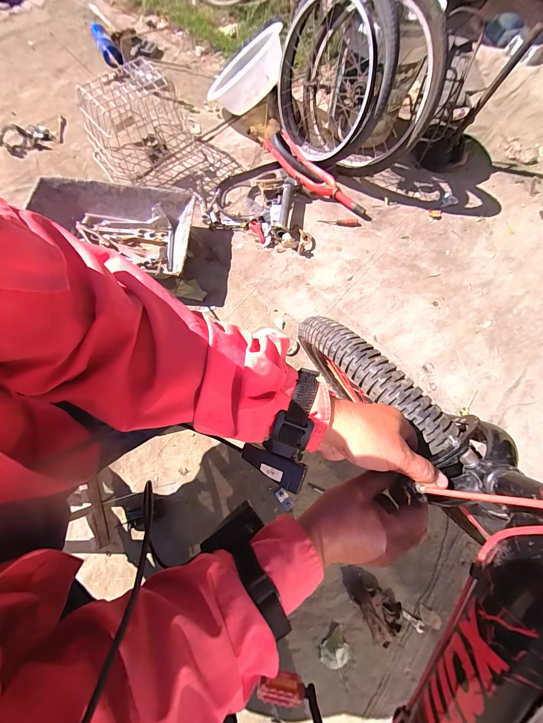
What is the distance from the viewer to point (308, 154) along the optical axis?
1.094 meters

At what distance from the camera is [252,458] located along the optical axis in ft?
0.997

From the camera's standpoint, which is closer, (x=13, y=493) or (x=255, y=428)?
(x=13, y=493)

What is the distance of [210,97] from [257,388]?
140.5 cm

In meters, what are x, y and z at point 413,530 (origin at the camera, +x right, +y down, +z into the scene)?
(0.138, 0.165, 0.282)

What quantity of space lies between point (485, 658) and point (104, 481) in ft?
2.489

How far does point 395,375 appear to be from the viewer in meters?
0.363

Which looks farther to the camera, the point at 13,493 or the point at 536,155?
the point at 536,155

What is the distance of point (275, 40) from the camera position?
90.6 cm

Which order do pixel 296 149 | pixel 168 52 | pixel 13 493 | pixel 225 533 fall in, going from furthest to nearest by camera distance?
pixel 168 52 > pixel 296 149 > pixel 225 533 > pixel 13 493

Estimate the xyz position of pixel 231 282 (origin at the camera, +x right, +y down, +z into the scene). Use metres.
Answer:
(-0.134, -0.262, 0.963)

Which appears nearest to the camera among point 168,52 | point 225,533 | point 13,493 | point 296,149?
point 13,493

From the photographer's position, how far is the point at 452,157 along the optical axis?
1.075 m

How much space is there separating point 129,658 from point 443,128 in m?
1.496

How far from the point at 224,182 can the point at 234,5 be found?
99.1 centimetres

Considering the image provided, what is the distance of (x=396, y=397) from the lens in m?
0.351

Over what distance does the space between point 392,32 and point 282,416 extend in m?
1.062

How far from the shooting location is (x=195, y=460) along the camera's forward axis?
758 mm

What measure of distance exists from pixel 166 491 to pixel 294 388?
596 mm

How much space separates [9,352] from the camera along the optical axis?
177 mm

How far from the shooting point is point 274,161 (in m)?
1.104

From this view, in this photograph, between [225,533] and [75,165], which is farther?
[75,165]

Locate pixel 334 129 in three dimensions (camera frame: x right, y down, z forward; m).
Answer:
(0.230, -0.849, 1.057)
